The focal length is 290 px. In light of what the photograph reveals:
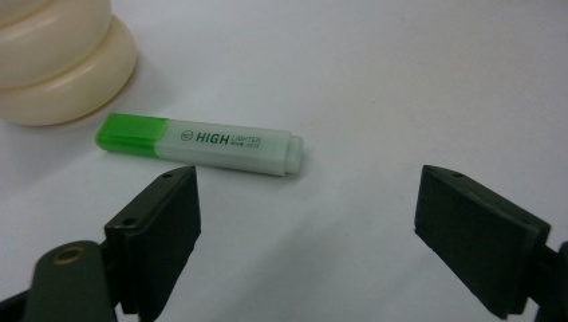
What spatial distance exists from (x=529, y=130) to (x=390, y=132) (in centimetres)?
8.5

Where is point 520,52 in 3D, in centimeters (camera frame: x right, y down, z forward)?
(17.7, -8.1, 21.6)

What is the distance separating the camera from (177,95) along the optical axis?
0.206 meters

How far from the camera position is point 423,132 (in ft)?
0.596

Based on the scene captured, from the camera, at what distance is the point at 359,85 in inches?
8.07

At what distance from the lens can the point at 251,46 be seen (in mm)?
232

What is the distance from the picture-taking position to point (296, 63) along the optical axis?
21.9cm

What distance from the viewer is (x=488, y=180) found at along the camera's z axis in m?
0.162

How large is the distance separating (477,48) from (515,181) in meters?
0.116

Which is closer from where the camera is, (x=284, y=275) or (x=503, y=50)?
(x=284, y=275)

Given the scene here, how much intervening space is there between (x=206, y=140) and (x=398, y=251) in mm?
117

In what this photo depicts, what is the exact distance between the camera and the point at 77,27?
0.159 metres

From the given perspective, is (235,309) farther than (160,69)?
No

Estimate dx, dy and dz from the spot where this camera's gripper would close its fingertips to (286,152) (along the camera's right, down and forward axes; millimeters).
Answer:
(-9, -12, 45)

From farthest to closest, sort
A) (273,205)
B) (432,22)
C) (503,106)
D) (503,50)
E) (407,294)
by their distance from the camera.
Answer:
(432,22) > (503,50) > (503,106) > (273,205) > (407,294)

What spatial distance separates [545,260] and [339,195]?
0.337 ft

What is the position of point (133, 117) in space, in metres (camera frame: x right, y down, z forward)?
(-0.092, -0.027, 0.177)

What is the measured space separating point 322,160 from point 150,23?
0.664ft

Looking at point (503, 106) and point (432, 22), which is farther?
point (432, 22)

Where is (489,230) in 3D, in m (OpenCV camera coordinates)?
(0.049, 0.017, 0.069)

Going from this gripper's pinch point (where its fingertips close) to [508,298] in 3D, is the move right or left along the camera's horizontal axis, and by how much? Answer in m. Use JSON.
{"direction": "right", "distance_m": 0.042}

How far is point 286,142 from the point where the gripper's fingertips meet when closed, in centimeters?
5.1

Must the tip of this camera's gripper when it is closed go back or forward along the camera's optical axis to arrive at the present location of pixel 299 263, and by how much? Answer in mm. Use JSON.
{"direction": "forward", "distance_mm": 30}

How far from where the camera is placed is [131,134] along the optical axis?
0.170 meters

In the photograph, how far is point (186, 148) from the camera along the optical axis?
16.3 centimetres

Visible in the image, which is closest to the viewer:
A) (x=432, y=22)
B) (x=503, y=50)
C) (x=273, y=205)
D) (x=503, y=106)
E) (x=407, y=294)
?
(x=407, y=294)

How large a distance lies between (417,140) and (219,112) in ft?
0.422
